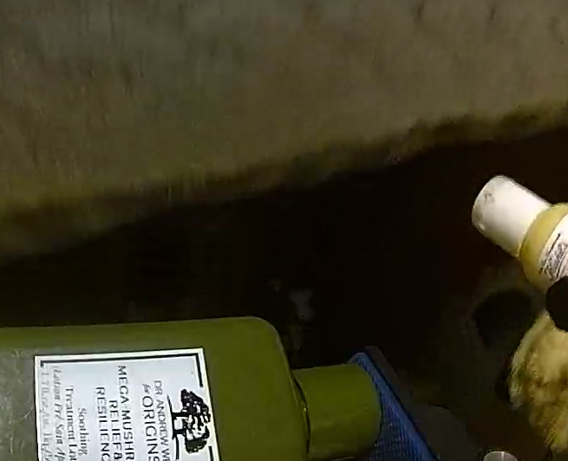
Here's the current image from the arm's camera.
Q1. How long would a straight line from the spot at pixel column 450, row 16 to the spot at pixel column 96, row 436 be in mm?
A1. 136 millimeters

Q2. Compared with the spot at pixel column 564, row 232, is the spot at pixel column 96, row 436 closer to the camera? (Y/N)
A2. Y

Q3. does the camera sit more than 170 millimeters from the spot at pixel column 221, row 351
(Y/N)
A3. N

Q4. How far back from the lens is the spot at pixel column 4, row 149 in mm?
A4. 115 millimeters

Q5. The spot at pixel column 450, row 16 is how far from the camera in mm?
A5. 139 millimeters

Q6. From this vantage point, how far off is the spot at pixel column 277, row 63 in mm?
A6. 131 millimeters

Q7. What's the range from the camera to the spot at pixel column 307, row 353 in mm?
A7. 474 millimeters

